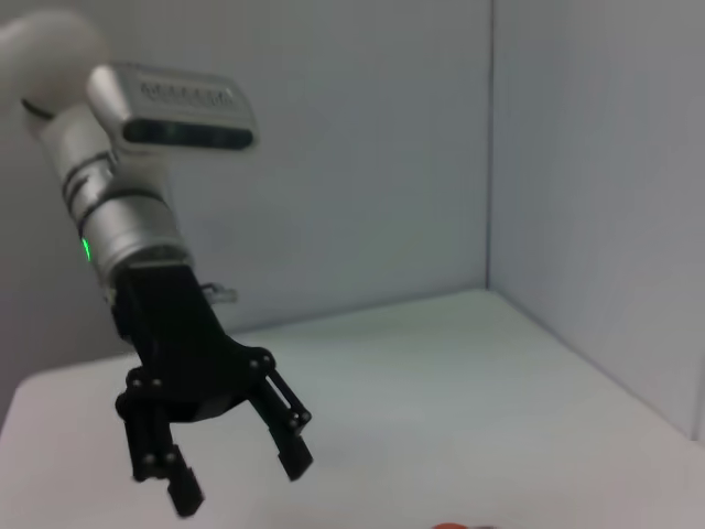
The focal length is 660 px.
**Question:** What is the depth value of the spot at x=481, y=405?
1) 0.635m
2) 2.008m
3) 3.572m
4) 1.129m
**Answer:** 1)

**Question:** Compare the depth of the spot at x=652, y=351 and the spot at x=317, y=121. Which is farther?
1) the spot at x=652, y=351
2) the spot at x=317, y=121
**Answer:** 2)

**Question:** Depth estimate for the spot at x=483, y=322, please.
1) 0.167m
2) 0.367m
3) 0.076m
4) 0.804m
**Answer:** 4)

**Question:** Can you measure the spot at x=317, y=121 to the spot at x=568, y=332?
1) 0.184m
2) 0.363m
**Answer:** 2)

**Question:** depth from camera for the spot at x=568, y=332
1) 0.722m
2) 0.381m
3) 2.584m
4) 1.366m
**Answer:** 1)

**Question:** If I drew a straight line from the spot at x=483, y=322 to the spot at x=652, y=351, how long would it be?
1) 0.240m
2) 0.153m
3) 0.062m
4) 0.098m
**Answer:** 1)

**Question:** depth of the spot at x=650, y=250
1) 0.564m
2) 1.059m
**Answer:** 1)

